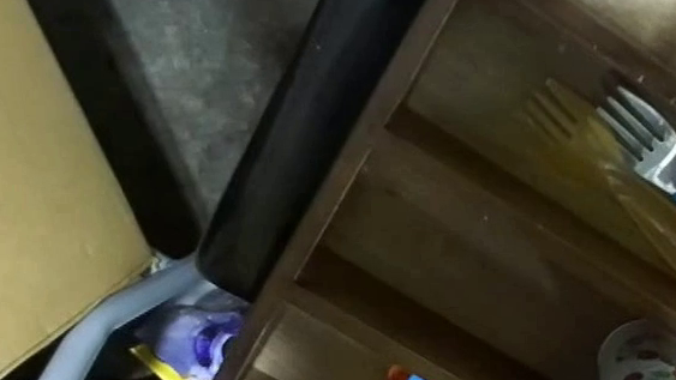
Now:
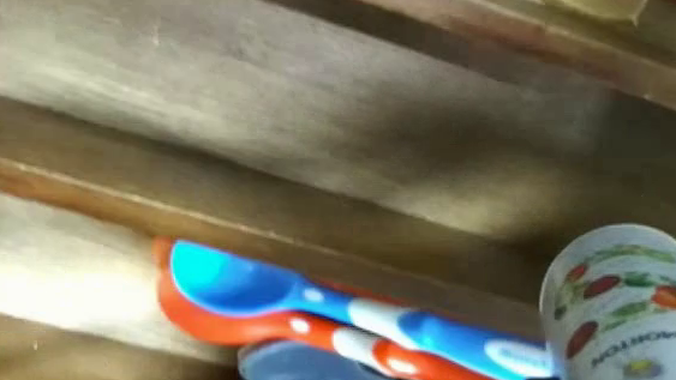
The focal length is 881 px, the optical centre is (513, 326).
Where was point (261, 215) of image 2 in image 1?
[475, 375]
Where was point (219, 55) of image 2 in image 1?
[472, 263]
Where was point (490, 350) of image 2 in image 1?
out of view
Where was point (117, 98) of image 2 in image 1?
[399, 271]
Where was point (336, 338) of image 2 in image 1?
out of view
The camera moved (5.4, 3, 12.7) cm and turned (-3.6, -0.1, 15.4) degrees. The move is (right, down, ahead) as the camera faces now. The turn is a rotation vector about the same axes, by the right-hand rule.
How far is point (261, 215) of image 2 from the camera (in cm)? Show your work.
In image 1: (475, 375)
Lens distortion: small
Corrected for the turn = (475, 375) rotated by (3.6, 0.1, -15.4) degrees = (484, 328)
Shift in x = 484 − 261 = 223 px
Pixels from centre = 484 − 513 = -29 px
Depth = (focal length × move right − pixels from centre × move ahead) / shift = (881 × 5.4 − (-29) × 12.7) / 223 = (4757.4 − (-368.3)) / 223 = 5125.7 / 223 = 23.0 cm
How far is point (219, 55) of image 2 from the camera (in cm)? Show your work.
In image 1: (472, 263)
Lens distortion: small
Corrected for the turn = (472, 263) rotated by (3.6, 0.1, -15.4) degrees = (451, 221)
Shift in x = 451 − 219 = 232 px
Pixels from centre = 451 − 513 = -62 px
Depth = (focal length × move right − pixels from centre × move ahead) / shift = (881 × 5.4 − (-62) × 12.7) / 232 = (4757.4 − (-787.4)) / 232 = 5544.8 / 232 = 23.9 cm
